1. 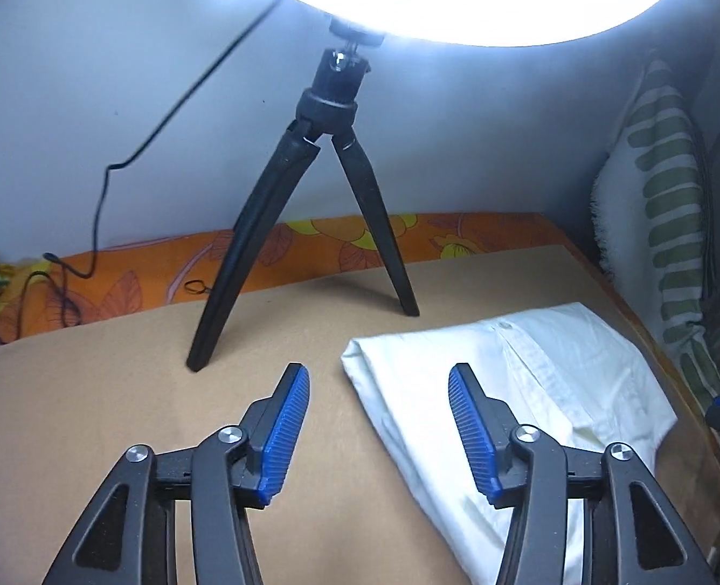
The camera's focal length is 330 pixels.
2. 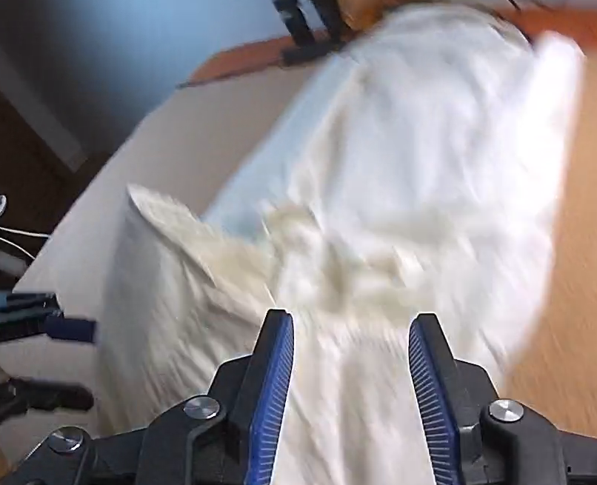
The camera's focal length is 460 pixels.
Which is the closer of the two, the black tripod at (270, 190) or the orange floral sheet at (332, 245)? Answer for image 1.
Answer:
The black tripod, it seems.
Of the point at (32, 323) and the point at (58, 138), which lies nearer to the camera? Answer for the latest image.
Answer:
That's the point at (32, 323).
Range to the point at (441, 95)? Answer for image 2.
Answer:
Approximately 31.0cm.
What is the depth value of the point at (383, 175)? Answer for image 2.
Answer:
The camera is 30.1cm from the point at (383, 175).
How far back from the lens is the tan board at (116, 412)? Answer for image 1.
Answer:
About 15.9cm from the camera.
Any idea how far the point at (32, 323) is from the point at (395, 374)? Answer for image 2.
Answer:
Around 26.0cm.
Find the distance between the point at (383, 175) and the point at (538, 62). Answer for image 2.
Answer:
roughly 14.9cm
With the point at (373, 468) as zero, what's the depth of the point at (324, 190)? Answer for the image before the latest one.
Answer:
The point at (324, 190) sits 13.9cm further back.
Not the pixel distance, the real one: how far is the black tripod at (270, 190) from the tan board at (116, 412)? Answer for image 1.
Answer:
~17.0cm
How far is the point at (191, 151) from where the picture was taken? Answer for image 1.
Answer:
It's roughly 22.7cm from the lens.
